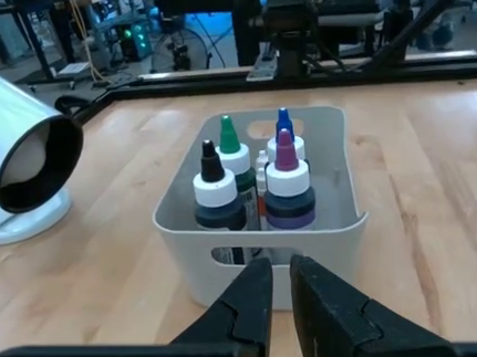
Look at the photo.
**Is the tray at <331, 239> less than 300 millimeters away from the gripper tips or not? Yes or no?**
Yes

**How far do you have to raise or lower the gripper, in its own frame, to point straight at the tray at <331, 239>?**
Down by 36 millimeters

